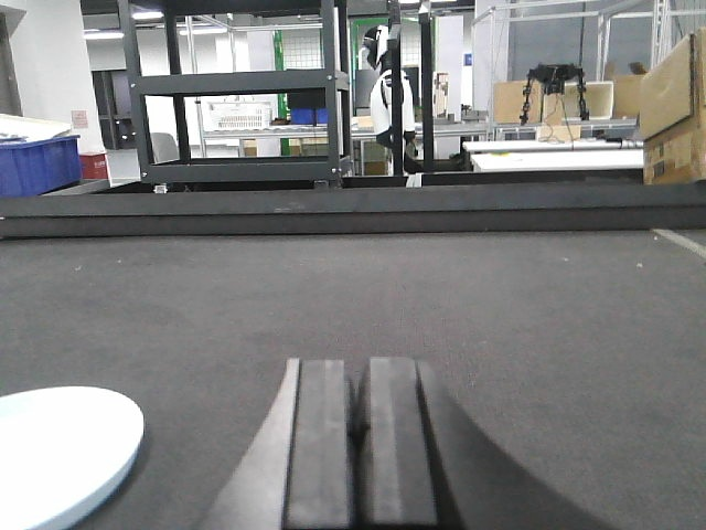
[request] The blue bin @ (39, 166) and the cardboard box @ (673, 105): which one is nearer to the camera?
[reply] the cardboard box
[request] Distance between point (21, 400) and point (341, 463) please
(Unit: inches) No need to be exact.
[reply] roughly 18 in
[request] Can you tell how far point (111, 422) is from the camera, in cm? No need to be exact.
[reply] roughly 42 cm
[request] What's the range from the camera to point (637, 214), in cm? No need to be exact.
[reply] roughly 96 cm
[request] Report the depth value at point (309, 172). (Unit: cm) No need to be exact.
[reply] roughly 171 cm
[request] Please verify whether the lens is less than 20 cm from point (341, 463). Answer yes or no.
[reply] yes
